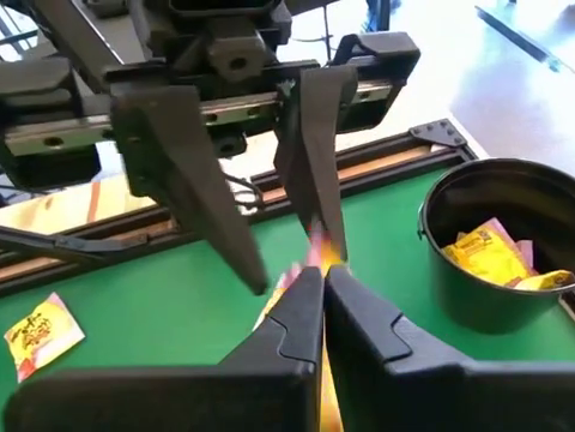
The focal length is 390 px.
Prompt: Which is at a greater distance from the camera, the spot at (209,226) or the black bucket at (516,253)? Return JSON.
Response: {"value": "black bucket at (516,253)"}

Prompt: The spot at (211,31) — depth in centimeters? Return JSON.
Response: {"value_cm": 14.9}

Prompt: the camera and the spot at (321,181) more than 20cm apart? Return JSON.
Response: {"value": false}

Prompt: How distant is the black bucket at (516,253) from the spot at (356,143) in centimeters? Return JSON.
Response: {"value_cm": 27.5}

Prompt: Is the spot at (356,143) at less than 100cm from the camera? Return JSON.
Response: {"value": true}

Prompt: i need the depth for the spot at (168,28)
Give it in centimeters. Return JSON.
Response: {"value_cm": 14.6}

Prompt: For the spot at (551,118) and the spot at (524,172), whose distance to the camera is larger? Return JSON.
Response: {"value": "spot at (551,118)"}

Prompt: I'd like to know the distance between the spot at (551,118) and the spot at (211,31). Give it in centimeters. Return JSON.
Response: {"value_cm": 215.4}

